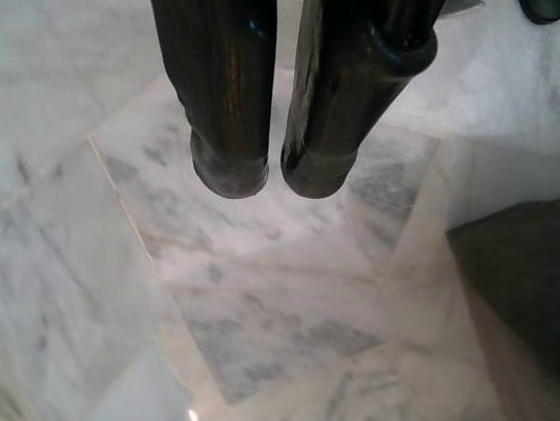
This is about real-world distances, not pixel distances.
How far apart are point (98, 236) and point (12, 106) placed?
0.807 ft

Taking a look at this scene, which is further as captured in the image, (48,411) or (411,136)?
(48,411)

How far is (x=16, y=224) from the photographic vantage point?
67.9cm

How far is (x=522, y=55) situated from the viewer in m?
0.60

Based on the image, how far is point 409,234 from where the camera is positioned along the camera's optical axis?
64.9 centimetres

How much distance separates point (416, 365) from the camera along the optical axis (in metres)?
0.69

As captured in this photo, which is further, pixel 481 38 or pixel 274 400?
pixel 274 400

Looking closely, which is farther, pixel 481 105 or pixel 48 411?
pixel 48 411

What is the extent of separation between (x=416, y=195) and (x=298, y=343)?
0.992 feet

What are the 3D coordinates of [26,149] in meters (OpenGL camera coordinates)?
(-0.409, 0.098, -0.658)

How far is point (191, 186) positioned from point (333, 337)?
1.092 ft

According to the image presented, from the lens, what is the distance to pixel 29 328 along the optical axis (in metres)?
0.71

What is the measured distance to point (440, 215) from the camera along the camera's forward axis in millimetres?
643

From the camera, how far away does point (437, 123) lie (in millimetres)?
622

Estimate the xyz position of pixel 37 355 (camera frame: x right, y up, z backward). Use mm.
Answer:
(-428, -255, -719)

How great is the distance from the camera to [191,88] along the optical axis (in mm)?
62

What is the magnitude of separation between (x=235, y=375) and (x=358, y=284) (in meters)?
0.26

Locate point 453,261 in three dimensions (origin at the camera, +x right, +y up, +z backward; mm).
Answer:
(270, -79, -654)

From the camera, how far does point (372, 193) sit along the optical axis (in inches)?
25.24

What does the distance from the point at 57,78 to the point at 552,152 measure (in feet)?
2.50

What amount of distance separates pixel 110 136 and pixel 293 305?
396 mm
